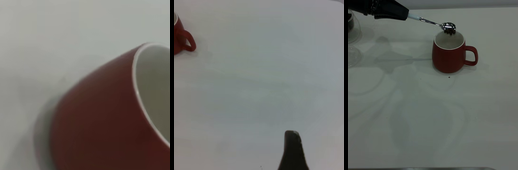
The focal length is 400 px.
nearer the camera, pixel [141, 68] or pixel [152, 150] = pixel [152, 150]
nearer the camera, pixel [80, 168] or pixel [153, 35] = pixel [80, 168]
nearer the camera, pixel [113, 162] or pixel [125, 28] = pixel [113, 162]
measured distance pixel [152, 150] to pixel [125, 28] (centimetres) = 20.8
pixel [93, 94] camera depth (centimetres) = 22.8
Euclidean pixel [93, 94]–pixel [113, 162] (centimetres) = 4.0
